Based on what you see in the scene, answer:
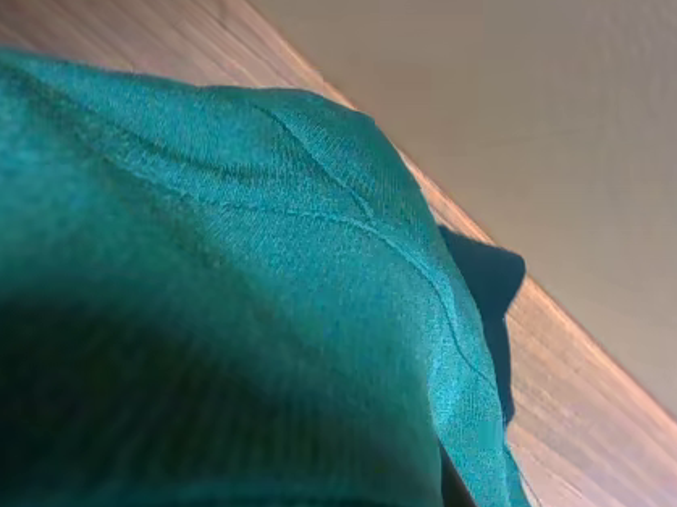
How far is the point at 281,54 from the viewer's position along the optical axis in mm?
362

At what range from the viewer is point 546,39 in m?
0.268

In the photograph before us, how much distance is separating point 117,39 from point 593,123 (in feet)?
0.916

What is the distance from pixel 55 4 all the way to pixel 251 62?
0.368 feet

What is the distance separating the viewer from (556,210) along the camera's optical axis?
34.5cm

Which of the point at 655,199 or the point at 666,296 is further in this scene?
the point at 666,296

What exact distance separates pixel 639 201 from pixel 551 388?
0.507 ft

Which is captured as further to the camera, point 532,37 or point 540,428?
point 540,428

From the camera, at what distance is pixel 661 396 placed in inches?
16.49

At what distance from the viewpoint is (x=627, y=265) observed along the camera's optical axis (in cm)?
34.3

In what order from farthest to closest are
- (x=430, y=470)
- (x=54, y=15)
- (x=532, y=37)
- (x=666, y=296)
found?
(x=666, y=296)
(x=54, y=15)
(x=532, y=37)
(x=430, y=470)

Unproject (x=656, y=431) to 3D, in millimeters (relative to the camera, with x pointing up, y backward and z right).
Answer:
(-149, -417, 265)

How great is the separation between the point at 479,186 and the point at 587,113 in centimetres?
9.8

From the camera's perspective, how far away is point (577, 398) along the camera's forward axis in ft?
1.275

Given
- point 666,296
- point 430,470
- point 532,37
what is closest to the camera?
point 430,470

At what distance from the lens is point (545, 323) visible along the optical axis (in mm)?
397

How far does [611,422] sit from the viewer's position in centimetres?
39.7

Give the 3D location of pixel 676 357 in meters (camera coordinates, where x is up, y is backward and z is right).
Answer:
(-0.079, -0.378, 0.256)

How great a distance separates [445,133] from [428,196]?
0.052m

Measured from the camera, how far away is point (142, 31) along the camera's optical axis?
12.65 inches

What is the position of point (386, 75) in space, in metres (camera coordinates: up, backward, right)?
(0.118, -0.344, 0.032)

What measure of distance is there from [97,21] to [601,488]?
45.9 cm
